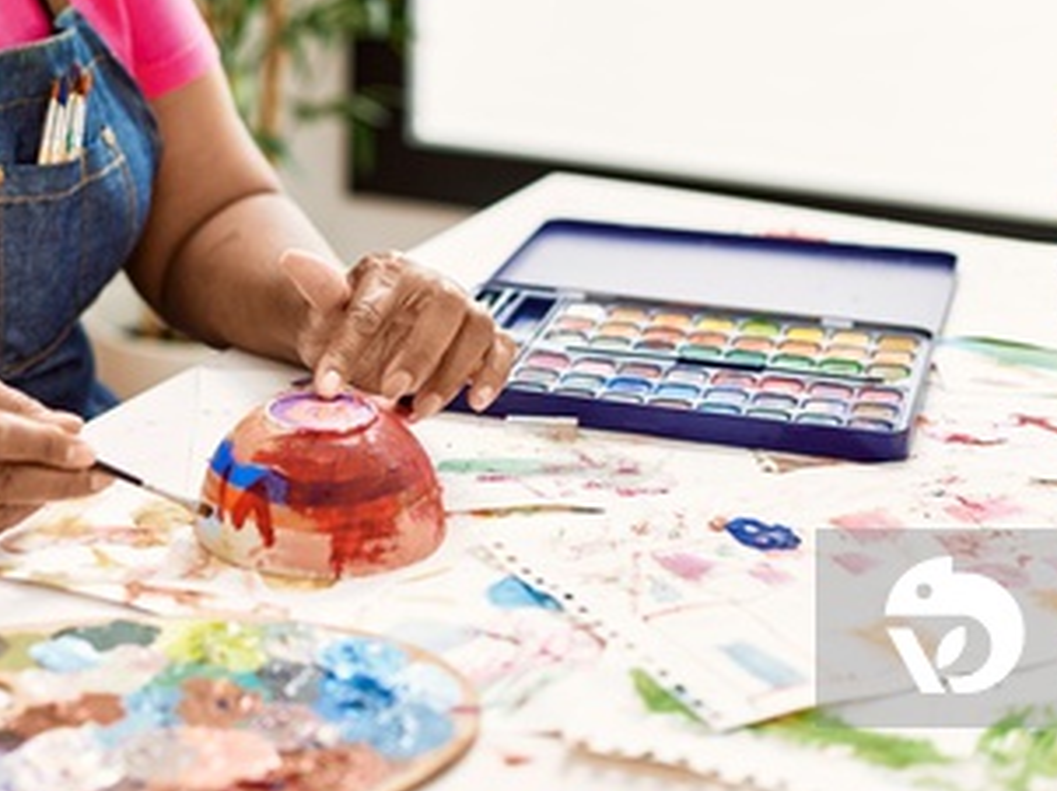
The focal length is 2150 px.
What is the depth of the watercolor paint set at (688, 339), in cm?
142.9
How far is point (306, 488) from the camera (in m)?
1.12
